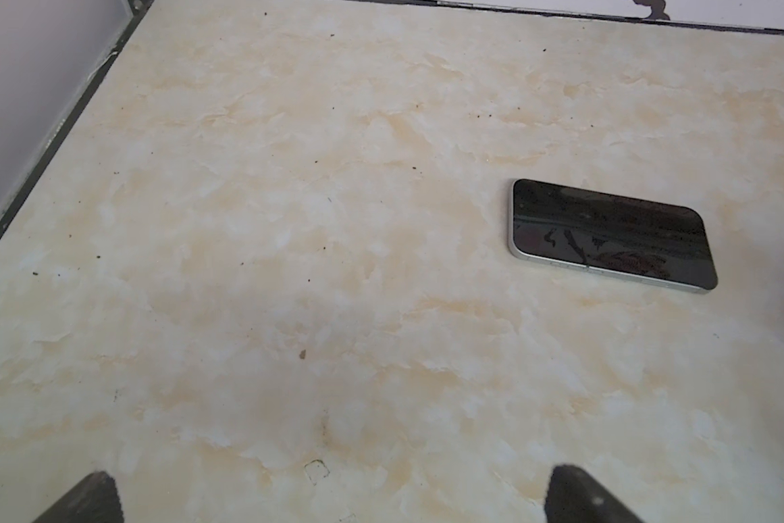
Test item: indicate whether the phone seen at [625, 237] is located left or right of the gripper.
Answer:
Right.
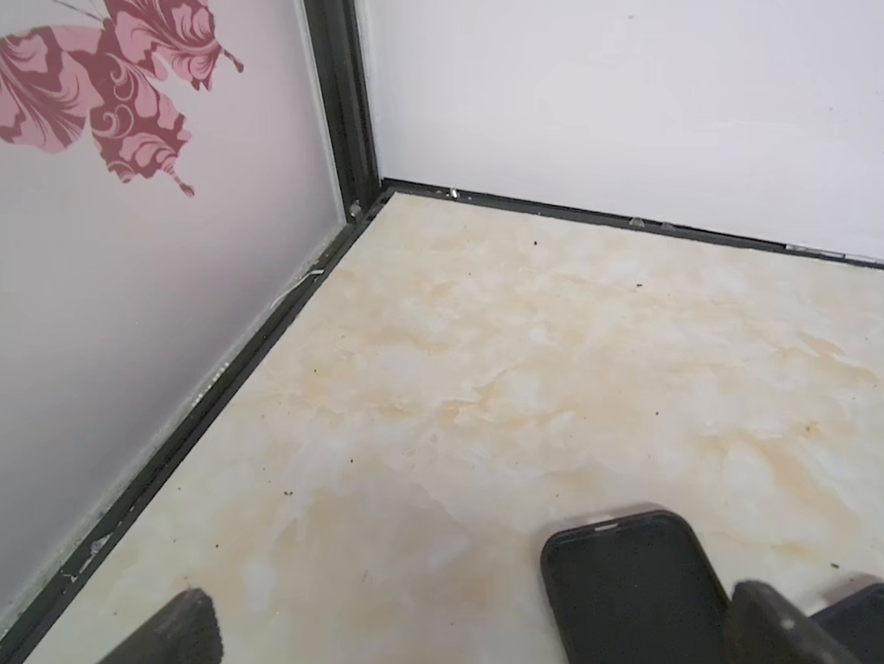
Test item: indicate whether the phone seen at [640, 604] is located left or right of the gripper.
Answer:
Right.
